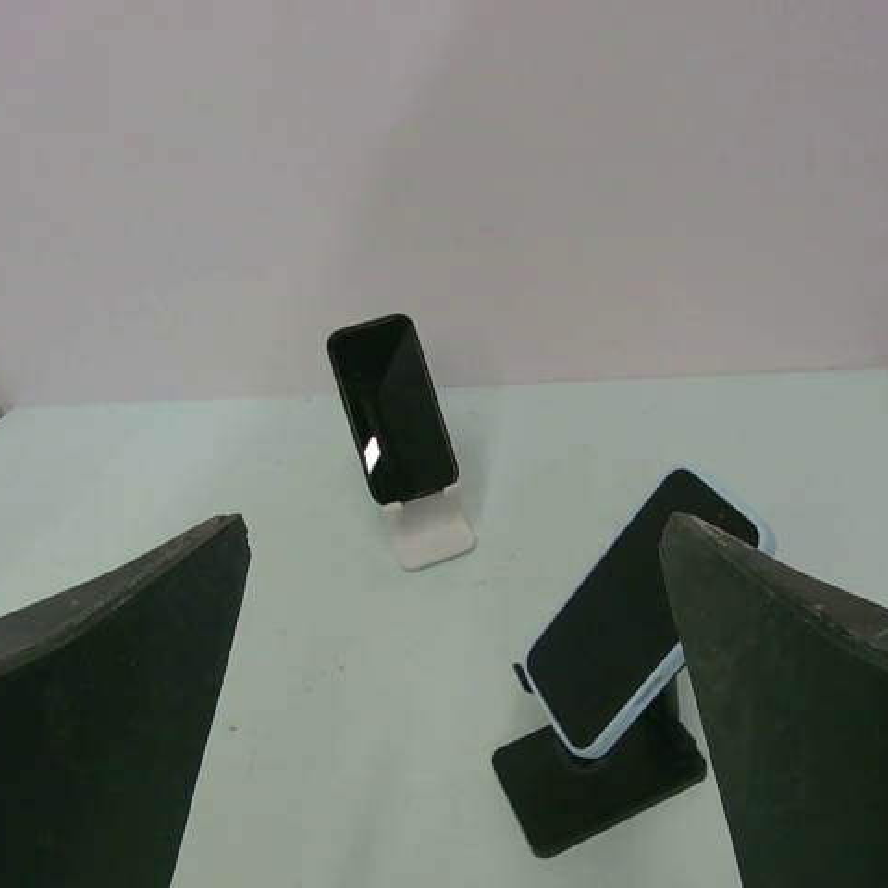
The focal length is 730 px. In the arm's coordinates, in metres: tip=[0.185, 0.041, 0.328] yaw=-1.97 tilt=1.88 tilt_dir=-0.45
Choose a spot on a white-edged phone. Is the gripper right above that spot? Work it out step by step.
White-edged phone: at (607, 652)
Where the gripper would land: below the image
Gap right in the image ≈ 0.040 m
Gap up in the image ≈ 0.135 m
Image right, in the arm's axes = (cos(yaw), sin(yaw)) = (cos(-1.97), sin(-1.97)) = (-0.389, -0.921)
Image up, in the arm's axes = (-sin(yaw), cos(yaw)) = (0.921, -0.389)
Move = gap right · image right + gap up · image up = 0.040 · (-0.389, -0.921) + 0.135 · (0.921, -0.389) = (0.109, -0.089) m
Target = tip + move = (0.185, 0.041) + (0.109, -0.089) = (0.294, -0.048) m
Length of the move = √(0.109² + (-0.089)²) = 0.141 m
Lined up (within 0.02 m)? 0.141 ≥ 0.02, so no
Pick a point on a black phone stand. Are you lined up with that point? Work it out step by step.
Black phone stand: at (567, 800)
Where the gripper would land: below the image
Gap right in the image ≈ 0.006 m
Gap up in the image ≈ 0.122 m
Image right, in the arm's axes = (cos(yaw), sin(yaw)) = (cos(-1.97), sin(-1.97)) = (-0.389, -0.921)
Image up, in the arm's axes = (-sin(yaw), cos(yaw)) = (0.921, -0.389)
Move = gap right · image right + gap up · image up = 0.006 · (-0.389, -0.921) + 0.122 · (0.921, -0.389) = (0.110, -0.053) m
Target = tip + move = (0.185, 0.041) + (0.110, -0.053) = (0.295, -0.012) m
Length of the move = √(0.110² + (-0.053)²) = 0.122 m
Lined up (within 0.02 m)? 0.122 ≥ 0.02, so no
